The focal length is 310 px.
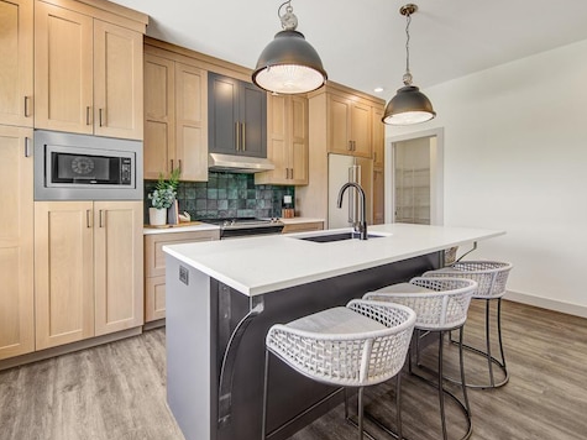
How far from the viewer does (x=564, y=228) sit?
3.13m

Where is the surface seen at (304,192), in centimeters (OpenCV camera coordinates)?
(16, -41, 442)

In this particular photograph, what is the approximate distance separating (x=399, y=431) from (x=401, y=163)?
187 inches

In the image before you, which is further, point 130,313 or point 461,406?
point 130,313

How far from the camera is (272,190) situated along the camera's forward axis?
4.31 metres

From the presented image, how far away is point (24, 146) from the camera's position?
2100 mm

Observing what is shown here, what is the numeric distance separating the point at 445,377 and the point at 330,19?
2.82 m

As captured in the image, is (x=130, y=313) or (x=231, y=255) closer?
(x=231, y=255)

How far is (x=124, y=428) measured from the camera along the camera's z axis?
5.40 feet

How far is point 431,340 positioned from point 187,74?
3325mm

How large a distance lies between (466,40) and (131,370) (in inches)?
156

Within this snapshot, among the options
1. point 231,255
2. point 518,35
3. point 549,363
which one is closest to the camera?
point 231,255

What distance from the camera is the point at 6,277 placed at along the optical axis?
2.09 metres

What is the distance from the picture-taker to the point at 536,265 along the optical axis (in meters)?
3.32

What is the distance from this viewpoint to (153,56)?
115 inches

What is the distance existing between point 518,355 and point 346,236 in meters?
1.54

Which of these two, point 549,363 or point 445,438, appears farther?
point 549,363

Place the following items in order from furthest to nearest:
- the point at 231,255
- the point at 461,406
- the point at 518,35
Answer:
the point at 518,35
the point at 461,406
the point at 231,255

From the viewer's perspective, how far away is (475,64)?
345cm

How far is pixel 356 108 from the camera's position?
14.6 ft

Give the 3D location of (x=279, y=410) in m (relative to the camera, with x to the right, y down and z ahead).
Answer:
(-0.06, 0.91, 1.55)

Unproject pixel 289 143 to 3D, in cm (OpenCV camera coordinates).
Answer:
(-5, -101, 404)

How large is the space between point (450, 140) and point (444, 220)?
1038 mm
